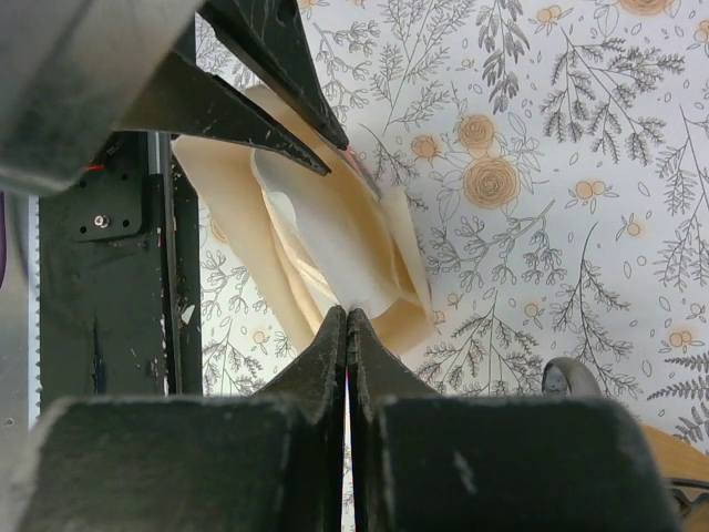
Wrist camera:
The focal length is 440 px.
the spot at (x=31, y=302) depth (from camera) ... 37 cm
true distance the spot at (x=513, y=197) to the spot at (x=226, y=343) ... 24 cm
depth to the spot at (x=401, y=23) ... 34 cm
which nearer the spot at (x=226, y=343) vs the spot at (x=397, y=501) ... The spot at (x=397, y=501)
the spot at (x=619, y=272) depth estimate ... 30 cm
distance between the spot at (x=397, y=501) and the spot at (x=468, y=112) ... 34 cm
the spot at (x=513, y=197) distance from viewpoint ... 31 cm
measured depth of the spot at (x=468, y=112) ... 33 cm
